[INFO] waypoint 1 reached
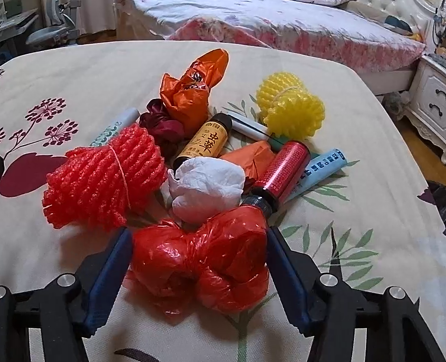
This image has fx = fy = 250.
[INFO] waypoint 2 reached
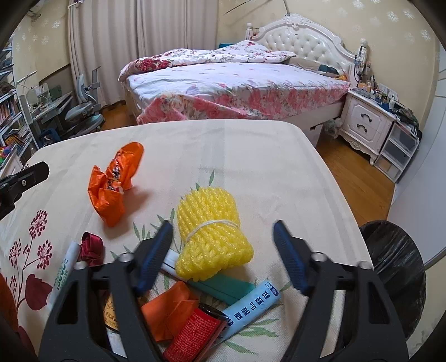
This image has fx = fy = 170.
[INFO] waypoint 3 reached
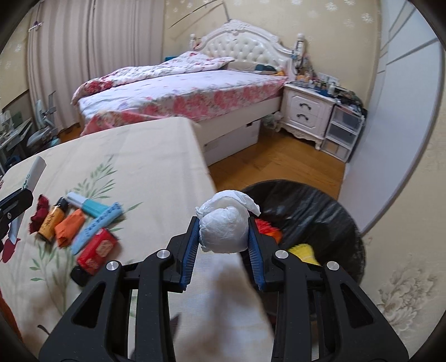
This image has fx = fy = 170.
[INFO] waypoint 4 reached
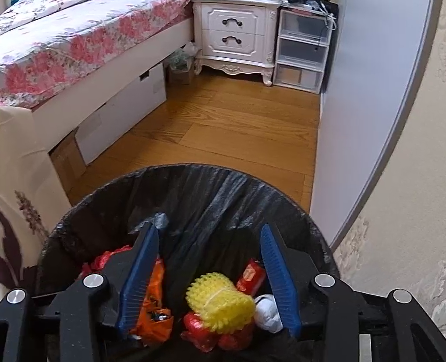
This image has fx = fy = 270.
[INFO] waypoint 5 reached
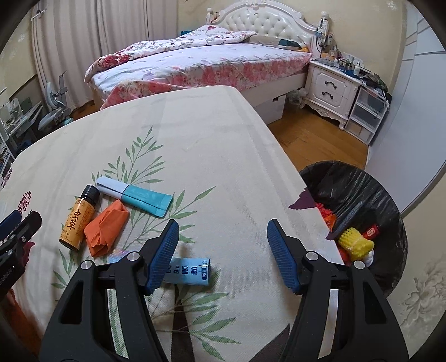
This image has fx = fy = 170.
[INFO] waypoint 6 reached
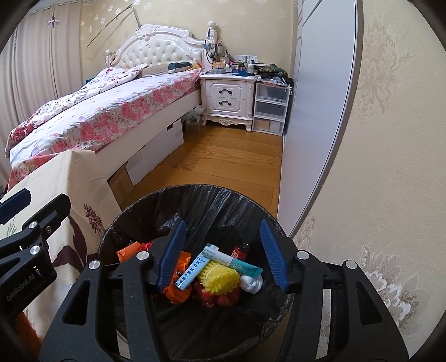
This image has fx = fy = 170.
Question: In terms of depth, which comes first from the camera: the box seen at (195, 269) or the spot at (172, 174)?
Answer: The box seen at (195, 269), I think.

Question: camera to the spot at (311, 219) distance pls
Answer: Around 0.331 meters.

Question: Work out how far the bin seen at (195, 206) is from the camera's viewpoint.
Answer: About 0.289 meters from the camera.

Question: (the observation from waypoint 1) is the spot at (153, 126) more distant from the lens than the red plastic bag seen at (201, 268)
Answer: Yes

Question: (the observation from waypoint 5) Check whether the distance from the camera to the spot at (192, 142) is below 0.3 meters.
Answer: Yes

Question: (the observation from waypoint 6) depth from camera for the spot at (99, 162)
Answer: It's roughly 0.700 meters from the lens.

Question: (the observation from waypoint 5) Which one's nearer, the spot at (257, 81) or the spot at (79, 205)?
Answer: The spot at (79, 205) is nearer the lens.

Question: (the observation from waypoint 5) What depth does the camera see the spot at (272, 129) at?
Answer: Roughly 1.330 meters.

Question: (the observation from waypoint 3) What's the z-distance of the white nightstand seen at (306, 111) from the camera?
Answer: I'd say 1.461 meters.

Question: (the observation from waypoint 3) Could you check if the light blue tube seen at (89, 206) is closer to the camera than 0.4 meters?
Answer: Yes

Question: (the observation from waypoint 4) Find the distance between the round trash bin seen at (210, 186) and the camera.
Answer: 0.301 meters, roughly.

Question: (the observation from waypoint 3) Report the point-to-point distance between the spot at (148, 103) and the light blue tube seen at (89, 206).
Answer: I get 0.597 meters.

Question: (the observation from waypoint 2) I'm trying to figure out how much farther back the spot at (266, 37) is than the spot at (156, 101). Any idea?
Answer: Around 1.417 meters deeper.

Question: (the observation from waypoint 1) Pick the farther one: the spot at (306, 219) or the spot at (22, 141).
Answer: The spot at (22, 141), it's more distant.

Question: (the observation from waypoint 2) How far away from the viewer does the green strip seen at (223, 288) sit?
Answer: I'd say 0.113 meters.

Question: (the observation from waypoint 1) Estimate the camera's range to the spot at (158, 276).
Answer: I'd estimate 0.109 meters.

